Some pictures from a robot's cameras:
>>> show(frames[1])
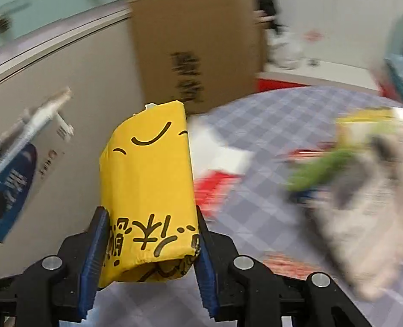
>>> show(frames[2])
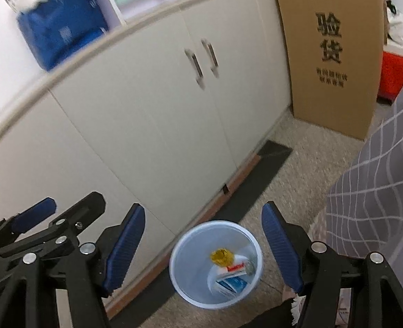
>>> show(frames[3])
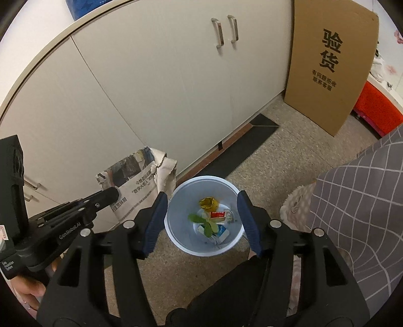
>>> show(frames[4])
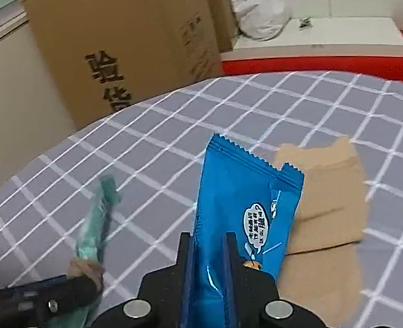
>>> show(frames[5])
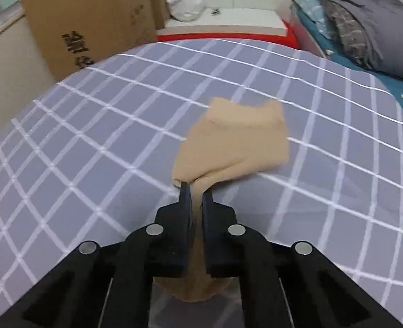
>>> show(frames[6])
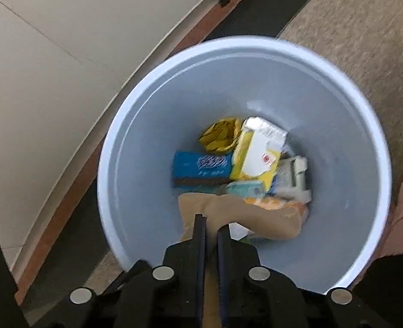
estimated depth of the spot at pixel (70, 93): 34.4 centimeters
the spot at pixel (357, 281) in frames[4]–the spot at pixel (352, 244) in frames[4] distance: 2.5 centimeters
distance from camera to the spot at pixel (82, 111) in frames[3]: 27.2 centimeters
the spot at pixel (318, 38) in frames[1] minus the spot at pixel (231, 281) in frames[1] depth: 124.8 centimeters
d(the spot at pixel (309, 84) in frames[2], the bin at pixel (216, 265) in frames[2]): 89.4 centimeters
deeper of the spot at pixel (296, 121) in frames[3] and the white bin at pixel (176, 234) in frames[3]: the spot at pixel (296, 121) in frames[3]
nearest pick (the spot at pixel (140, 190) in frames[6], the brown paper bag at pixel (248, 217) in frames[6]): the brown paper bag at pixel (248, 217) in frames[6]
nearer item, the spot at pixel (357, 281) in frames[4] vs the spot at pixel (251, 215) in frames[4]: the spot at pixel (251, 215) in frames[4]
